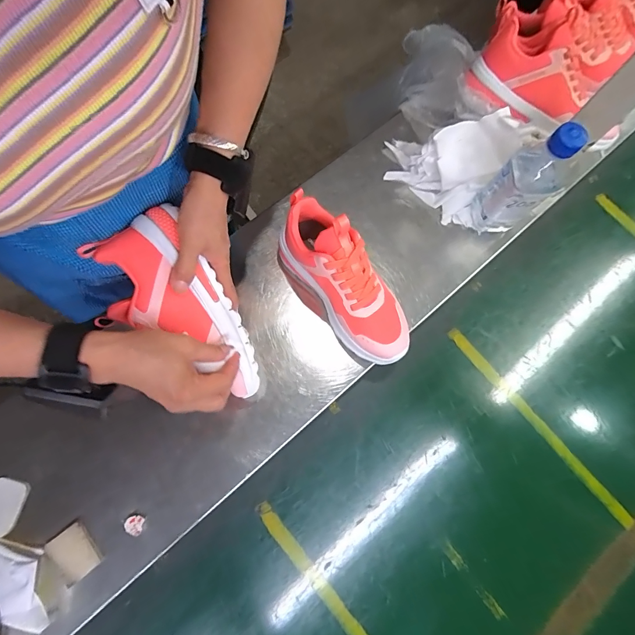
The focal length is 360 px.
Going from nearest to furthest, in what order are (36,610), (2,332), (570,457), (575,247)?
(2,332) → (36,610) → (570,457) → (575,247)

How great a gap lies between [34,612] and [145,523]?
0.458 ft

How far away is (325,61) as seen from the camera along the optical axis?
1.553 meters

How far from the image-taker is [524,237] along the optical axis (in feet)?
1.868

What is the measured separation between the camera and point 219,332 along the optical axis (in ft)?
1.234

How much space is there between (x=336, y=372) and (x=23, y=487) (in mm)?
399

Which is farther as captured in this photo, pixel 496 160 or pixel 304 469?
pixel 496 160

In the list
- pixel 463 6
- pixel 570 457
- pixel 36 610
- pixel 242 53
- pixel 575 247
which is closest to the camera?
pixel 242 53

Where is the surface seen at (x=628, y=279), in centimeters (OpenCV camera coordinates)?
(46.7, -5.6, 56.4)

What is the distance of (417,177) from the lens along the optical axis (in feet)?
1.794

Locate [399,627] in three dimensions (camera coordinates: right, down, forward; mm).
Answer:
(96, 368, 415)

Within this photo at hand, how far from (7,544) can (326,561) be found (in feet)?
1.197

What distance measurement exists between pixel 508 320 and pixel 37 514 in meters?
0.654

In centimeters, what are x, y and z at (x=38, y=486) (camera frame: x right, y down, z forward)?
(-33.1, 20.1, 40.0)

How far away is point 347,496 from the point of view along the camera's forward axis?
0.449 meters

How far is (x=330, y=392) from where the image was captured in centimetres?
45.5

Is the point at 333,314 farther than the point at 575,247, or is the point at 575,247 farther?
the point at 575,247

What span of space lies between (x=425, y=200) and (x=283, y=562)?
1.737 feet

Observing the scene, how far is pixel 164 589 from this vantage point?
0.405 meters

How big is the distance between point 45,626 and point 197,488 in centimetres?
20.8

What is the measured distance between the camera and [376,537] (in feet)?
1.438

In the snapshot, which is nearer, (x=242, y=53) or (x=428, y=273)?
(x=242, y=53)

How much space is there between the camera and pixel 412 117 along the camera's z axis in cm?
59.0
